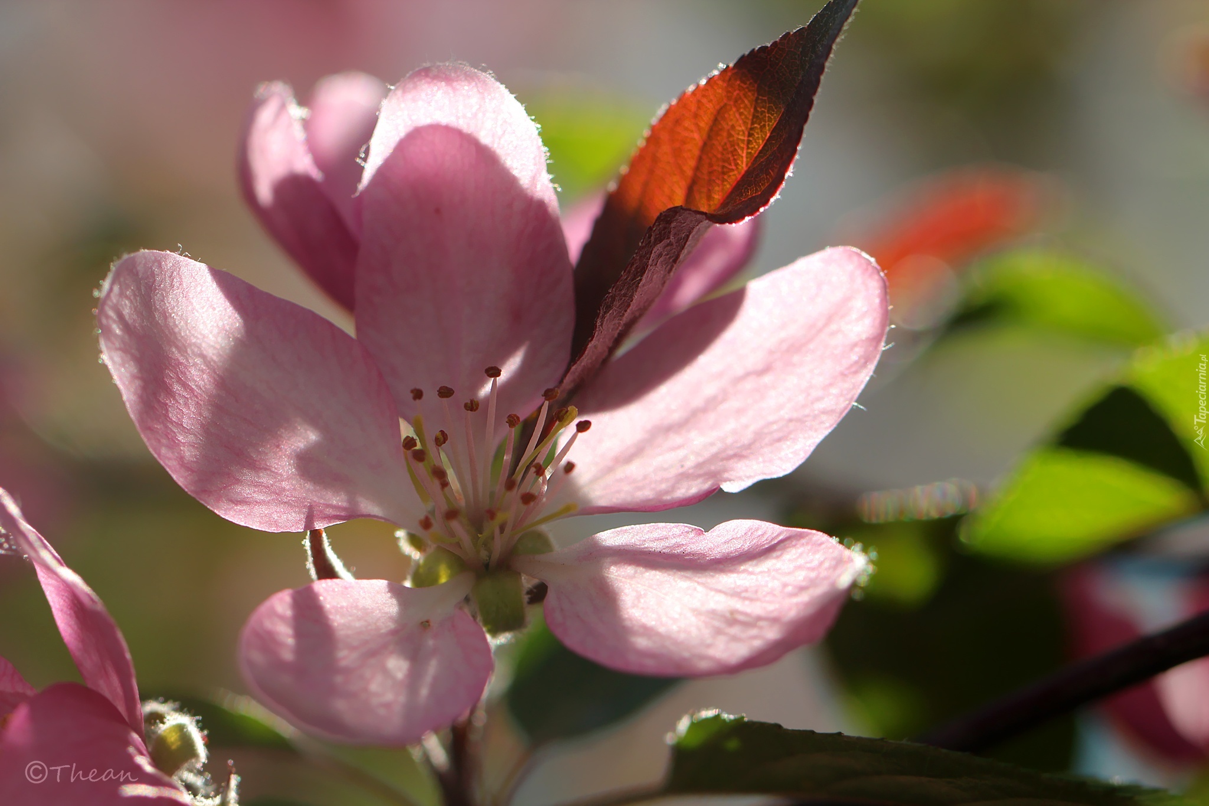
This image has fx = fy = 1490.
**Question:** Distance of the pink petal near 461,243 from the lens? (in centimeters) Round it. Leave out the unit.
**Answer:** 7

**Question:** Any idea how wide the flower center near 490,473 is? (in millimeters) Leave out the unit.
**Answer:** 9

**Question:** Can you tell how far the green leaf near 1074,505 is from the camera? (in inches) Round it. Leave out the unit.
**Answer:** 4

